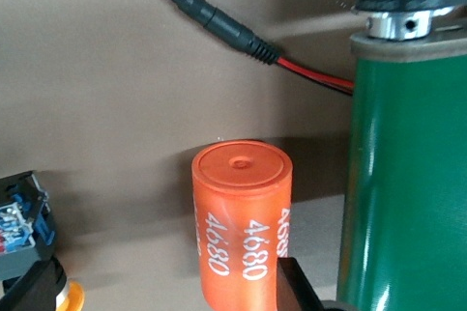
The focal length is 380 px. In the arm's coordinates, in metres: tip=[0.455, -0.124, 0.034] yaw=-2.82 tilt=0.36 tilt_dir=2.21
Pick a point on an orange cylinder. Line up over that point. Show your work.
Orange cylinder: at (241, 177)
Where the gripper would land: (162, 207)
Offset right in the picture ≈ 0.034 m
Offset up in the picture ≈ 0.036 m
Picture right, in the arm's axes = (cos(yaw), sin(yaw)) = (cos(-2.82), sin(-2.82)) = (-0.949, -0.316)
Picture up, in the arm's axes = (-sin(yaw), cos(yaw)) = (0.316, -0.949)
Move = offset right × picture right + offset up × picture up = 0.034 × (-0.949, -0.316) + 0.036 × (0.316, -0.949) = (-0.021, -0.045) m
Goal = tip + move = (0.455, -0.124) + (-0.021, -0.045) = (0.434, -0.169) m
Length of the move = √((-0.021)² + (-0.045)²) = 0.050 m
Lined up already (within 0.02 m)? 0.050 ≥ 0.02, so no
